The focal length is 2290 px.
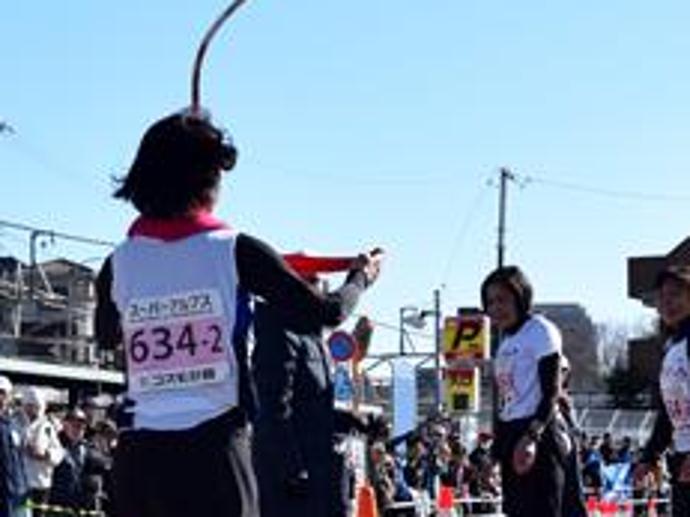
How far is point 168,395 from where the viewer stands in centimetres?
603

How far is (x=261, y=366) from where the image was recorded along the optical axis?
964 cm

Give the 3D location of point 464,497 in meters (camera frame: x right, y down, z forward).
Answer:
(1.93, 3.86, 36.82)

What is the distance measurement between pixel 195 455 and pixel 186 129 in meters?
0.88

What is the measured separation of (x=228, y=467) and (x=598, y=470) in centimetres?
2969

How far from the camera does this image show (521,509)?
10.4 metres

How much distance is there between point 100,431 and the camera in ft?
77.4

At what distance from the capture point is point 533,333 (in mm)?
10682

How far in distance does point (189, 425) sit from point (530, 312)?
513 cm

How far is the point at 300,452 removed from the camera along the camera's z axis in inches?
382

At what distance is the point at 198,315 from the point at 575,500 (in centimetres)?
630

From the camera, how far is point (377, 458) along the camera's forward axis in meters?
30.9

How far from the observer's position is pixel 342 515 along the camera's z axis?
1000 cm

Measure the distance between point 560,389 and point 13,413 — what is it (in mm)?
10649

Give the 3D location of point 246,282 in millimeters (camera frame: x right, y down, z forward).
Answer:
(-260, 64, 6081)

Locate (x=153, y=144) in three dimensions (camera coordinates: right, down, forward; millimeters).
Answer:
(-510, -303, 6160)

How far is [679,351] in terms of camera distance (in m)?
9.97

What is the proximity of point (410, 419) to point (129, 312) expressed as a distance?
28.0m
